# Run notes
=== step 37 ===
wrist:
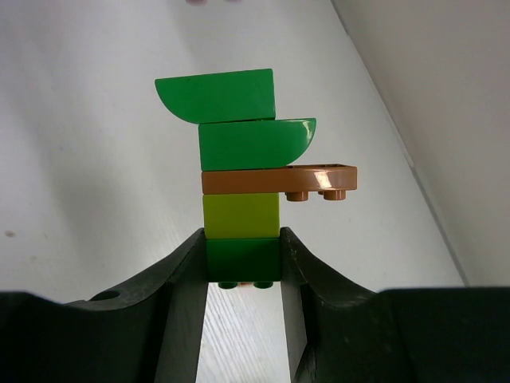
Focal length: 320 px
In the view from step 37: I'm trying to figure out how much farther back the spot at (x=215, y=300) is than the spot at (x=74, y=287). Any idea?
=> 4.9 cm
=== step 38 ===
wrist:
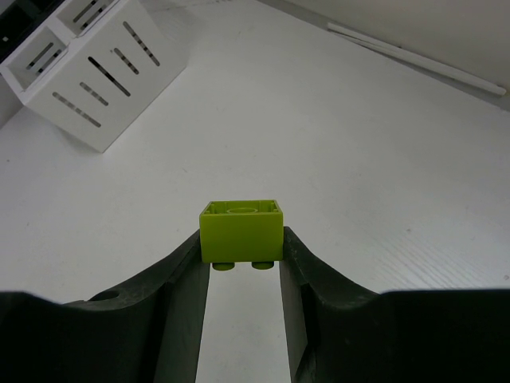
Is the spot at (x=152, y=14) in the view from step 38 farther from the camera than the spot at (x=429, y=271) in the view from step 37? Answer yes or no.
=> Yes
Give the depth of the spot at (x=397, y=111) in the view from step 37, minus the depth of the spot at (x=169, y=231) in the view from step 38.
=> 11.0 cm
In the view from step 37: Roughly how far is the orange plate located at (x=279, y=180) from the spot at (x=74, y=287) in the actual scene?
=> 21.3 cm
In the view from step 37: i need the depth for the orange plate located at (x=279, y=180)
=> 12.8 cm
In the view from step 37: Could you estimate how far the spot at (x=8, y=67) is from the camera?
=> 26.5 cm
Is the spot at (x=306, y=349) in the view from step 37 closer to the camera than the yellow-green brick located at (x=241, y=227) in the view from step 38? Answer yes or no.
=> Yes
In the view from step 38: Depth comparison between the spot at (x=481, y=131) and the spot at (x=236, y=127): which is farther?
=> The spot at (x=236, y=127)
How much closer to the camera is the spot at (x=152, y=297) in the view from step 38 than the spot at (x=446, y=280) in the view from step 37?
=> 39.1 cm
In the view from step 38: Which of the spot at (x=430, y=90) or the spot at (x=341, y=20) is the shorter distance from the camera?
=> The spot at (x=430, y=90)
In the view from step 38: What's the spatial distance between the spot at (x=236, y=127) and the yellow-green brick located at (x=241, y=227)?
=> 31.7 cm
